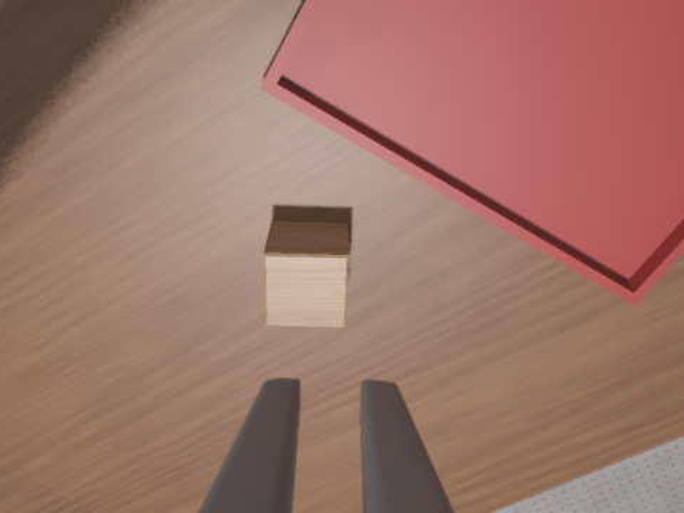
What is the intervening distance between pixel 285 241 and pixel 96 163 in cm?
13.2

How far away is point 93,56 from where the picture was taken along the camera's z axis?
1.183 ft

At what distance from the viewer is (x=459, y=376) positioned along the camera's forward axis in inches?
18.32

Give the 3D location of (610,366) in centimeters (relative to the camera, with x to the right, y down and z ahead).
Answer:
(20.1, 8.3, 46.2)

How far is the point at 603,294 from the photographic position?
0.435m

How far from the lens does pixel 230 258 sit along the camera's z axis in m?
0.420

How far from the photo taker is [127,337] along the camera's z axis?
17.60 inches

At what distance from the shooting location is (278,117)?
1.238ft

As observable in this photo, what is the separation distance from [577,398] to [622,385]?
34 millimetres

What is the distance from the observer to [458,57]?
1.181 ft

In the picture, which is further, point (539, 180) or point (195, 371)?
point (195, 371)

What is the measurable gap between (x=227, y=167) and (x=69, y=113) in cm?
10.1

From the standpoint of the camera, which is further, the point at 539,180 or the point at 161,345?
the point at 161,345

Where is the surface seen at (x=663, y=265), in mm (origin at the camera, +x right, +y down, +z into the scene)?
(211, 6, 406)

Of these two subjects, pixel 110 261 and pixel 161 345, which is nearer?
pixel 110 261

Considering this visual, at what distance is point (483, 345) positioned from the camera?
45.3 centimetres

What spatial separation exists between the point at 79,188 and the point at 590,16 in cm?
32.9
